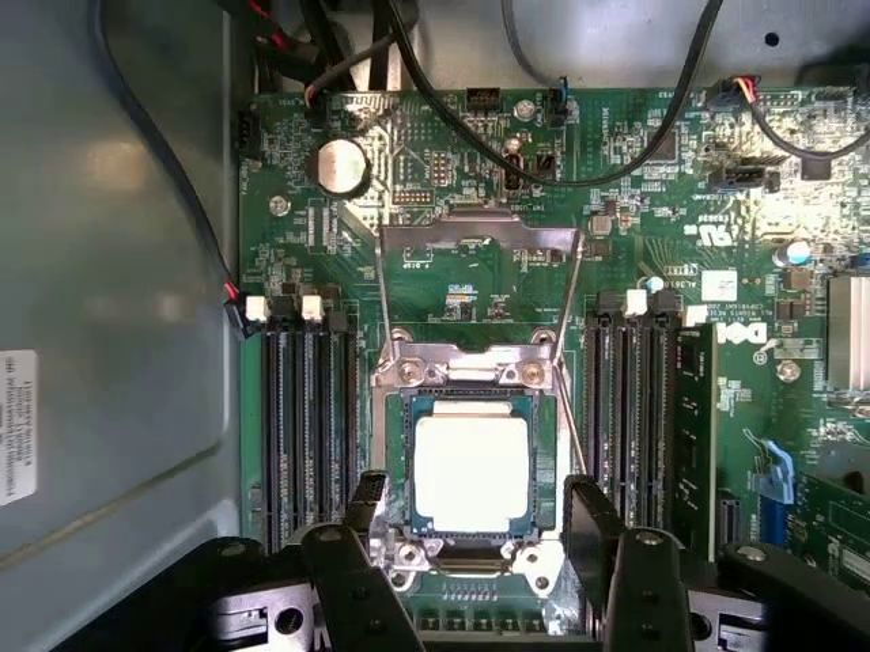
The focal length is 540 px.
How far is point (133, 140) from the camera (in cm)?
14.4
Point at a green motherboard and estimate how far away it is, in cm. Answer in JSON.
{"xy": [708, 406], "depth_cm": 17.3}
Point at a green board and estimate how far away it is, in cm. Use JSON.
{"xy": [681, 231], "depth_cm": 20.2}
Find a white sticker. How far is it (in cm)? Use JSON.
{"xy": [19, 363], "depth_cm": 10.6}
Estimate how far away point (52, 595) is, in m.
0.115
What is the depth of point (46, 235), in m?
0.113
